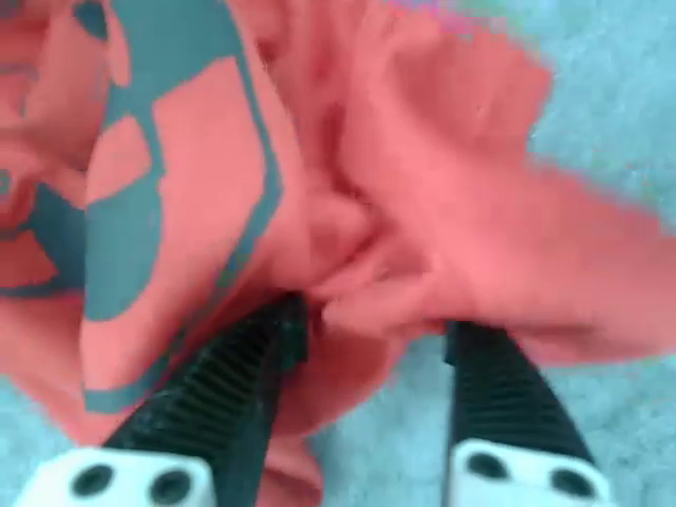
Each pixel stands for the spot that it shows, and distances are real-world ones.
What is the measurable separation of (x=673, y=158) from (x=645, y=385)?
0.258 ft

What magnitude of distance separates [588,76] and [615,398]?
0.361ft

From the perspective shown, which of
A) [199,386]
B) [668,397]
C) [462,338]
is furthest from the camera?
[668,397]

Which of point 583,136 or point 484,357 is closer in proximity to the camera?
point 484,357

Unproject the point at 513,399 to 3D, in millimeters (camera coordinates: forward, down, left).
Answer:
(93, 30, -35)

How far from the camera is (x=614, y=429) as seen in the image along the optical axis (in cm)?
17.4

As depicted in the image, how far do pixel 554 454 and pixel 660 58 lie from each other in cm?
11.4

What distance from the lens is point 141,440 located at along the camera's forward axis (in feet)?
0.266

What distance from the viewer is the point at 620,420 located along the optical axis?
173 millimetres

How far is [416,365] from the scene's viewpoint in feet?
0.536

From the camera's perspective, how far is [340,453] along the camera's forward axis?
0.589 feet

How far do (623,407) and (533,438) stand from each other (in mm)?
114

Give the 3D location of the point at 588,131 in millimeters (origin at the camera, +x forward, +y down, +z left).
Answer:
(138, -33, -74)

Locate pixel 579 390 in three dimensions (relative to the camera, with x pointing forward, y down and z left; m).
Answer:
(0.167, 0.050, -0.086)

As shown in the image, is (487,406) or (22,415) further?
(22,415)

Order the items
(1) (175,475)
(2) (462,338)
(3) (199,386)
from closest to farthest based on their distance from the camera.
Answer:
(1) (175,475) < (3) (199,386) < (2) (462,338)

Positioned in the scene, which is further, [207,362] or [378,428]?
[378,428]

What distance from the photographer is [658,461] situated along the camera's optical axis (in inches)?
7.12

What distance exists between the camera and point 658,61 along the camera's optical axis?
5.17 inches

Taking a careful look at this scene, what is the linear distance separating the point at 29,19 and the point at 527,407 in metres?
0.156

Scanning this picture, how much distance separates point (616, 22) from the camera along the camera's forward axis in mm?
129

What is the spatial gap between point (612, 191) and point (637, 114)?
22 mm

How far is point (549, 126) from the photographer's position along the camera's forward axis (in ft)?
0.452
